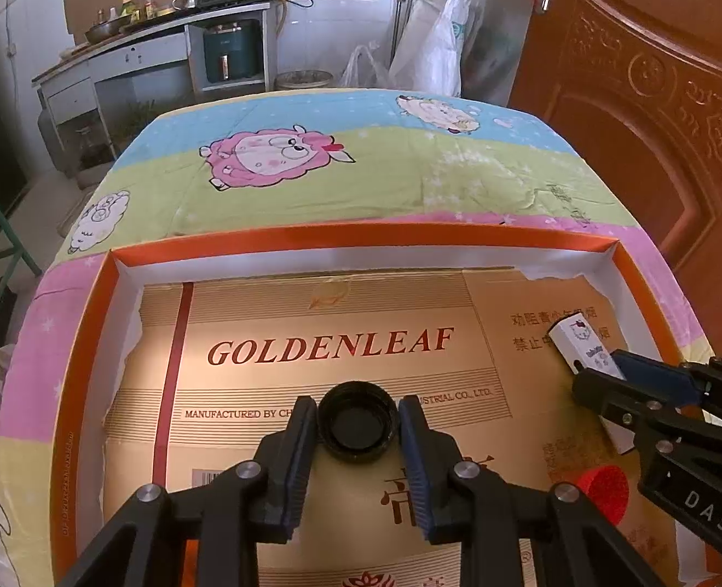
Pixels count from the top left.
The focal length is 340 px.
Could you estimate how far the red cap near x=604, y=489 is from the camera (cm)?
Close to 10 centimeters.
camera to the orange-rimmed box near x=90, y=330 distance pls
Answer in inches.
The orange-rimmed box near x=90, y=330 sits about 5 inches away.
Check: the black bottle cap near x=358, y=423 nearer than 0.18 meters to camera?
yes
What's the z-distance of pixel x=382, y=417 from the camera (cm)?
About 11 centimeters.
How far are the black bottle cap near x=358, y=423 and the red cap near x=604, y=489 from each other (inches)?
~4 inches
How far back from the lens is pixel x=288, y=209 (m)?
Around 0.21 meters.
